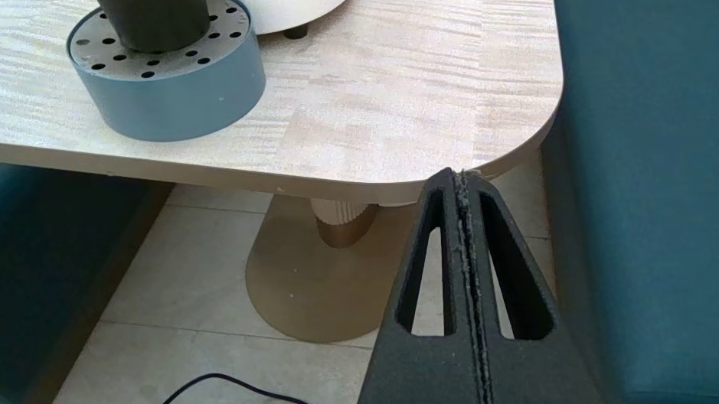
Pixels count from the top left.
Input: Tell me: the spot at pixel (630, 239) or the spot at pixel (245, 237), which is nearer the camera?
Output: The spot at pixel (630, 239)
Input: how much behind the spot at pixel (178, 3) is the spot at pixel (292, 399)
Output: 0.653 meters
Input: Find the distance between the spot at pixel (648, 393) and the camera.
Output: 0.507 meters
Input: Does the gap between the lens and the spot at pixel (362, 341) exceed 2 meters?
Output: No
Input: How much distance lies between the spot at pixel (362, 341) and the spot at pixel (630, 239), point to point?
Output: 0.609 meters
